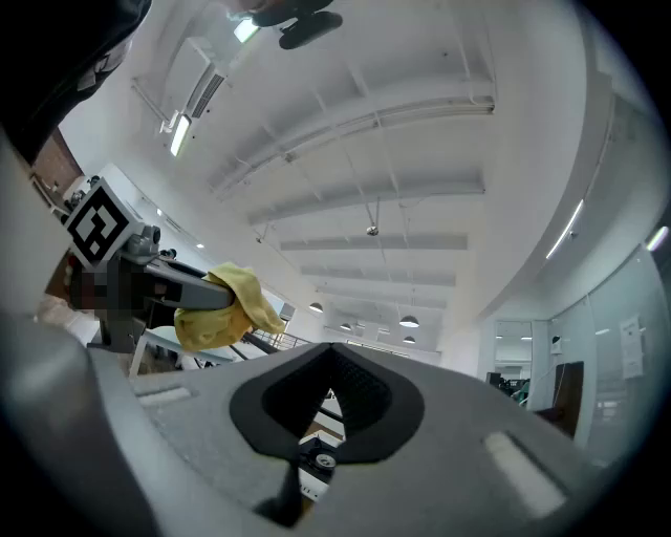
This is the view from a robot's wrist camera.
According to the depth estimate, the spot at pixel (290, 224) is 370 centimeters from the camera.
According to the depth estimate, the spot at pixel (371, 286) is 466 centimeters from the camera.
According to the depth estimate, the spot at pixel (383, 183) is 235 centimeters from the camera.
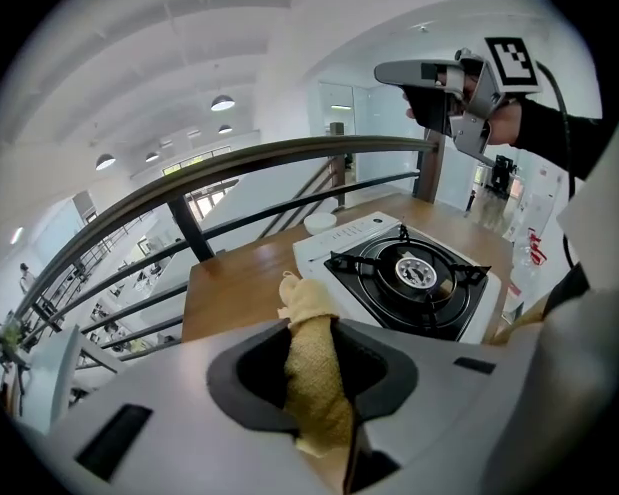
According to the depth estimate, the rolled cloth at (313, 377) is 7 centimeters from the camera.
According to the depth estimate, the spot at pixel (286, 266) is 38 centimeters from the camera.
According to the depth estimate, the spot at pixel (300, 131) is 281 centimeters from the camera.
